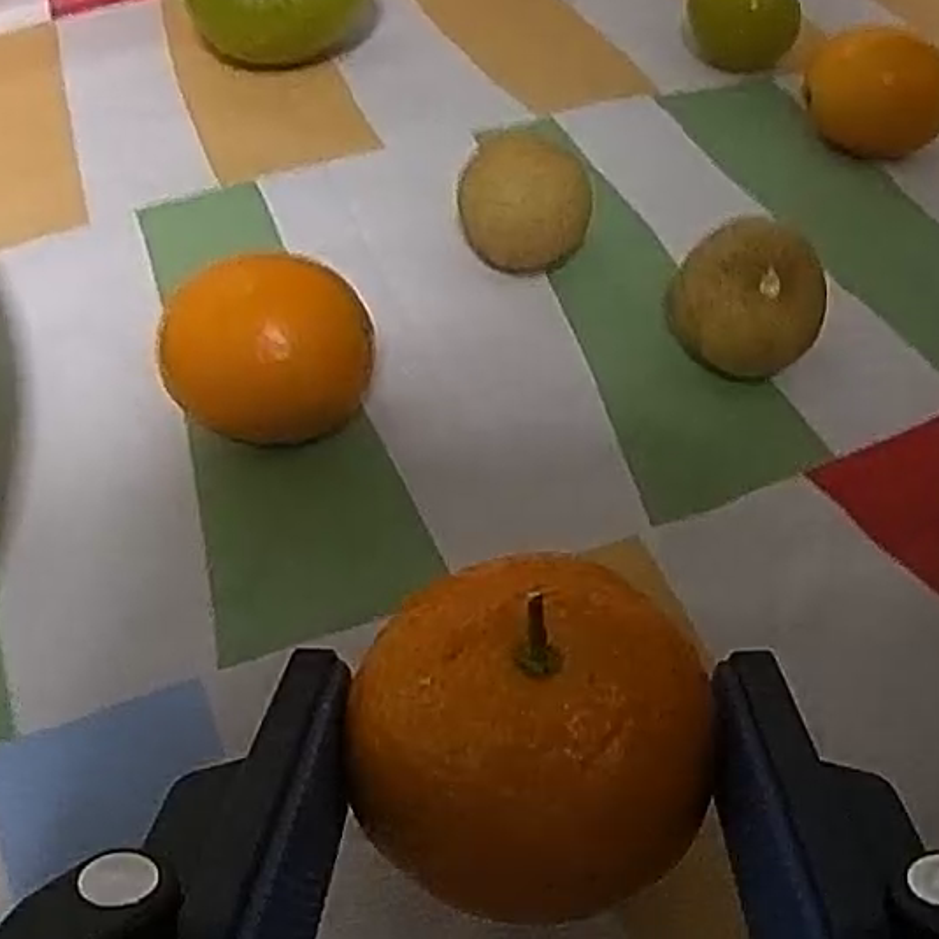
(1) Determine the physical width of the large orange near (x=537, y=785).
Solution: Probably around 4 cm.
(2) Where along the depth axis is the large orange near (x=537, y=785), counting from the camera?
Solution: Its depth is about 9 cm.
